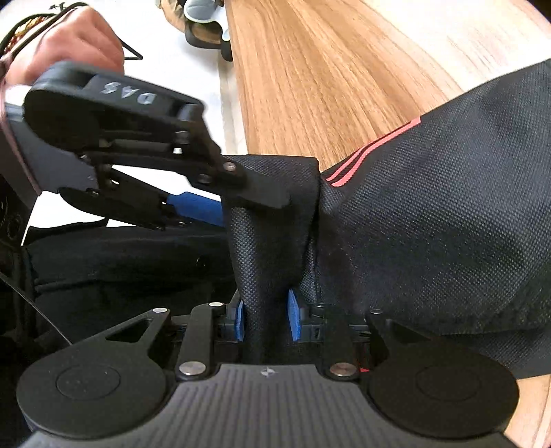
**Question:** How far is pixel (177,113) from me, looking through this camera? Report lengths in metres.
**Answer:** 0.095 metres

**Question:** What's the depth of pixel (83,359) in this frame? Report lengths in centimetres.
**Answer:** 5.2 centimetres

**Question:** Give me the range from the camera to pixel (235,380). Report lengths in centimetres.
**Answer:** 5.4 centimetres

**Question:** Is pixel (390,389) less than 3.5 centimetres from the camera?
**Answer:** No

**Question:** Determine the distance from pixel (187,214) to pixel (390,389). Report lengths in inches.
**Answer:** 6.4 inches

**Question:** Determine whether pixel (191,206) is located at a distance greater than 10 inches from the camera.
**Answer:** No

